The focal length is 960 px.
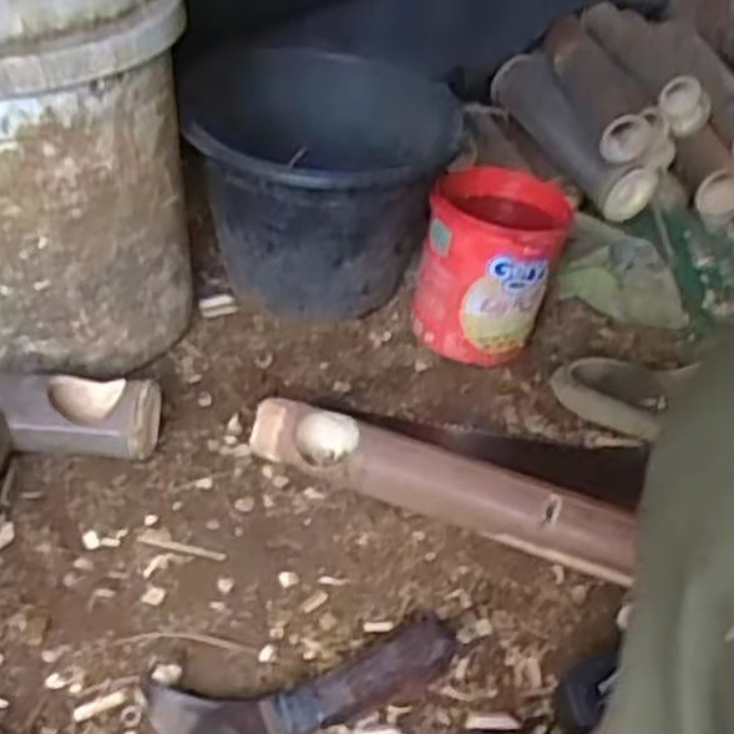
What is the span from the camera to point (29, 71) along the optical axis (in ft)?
2.283

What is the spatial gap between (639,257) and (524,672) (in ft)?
2.096

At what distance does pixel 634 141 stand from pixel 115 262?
0.640 meters

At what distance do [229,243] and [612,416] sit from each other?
426mm

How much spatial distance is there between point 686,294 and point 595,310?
0.143 m

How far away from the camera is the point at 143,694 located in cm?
64.6

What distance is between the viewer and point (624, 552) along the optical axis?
29.58 inches

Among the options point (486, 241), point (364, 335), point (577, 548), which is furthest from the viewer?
point (364, 335)

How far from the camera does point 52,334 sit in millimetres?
861

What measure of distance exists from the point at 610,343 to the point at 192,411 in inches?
18.60

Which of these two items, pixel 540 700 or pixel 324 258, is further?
pixel 324 258

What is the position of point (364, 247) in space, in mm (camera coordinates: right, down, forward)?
(-3, -117, 965)

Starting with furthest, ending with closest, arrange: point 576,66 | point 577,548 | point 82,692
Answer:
point 576,66, point 577,548, point 82,692

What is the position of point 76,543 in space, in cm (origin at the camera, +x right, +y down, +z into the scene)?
(-23.1, 14.1, 75.1)

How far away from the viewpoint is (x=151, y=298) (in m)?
0.905

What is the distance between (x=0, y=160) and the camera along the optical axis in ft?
2.451

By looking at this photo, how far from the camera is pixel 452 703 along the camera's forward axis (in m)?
0.670

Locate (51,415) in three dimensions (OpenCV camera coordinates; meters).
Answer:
(-0.261, 0.041, 0.792)

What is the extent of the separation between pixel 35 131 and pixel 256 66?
1.170 ft

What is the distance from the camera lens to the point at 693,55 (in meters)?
1.443

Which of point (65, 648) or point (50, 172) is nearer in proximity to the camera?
point (65, 648)

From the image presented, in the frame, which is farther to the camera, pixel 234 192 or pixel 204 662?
pixel 234 192

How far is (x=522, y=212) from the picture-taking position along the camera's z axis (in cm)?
105.1
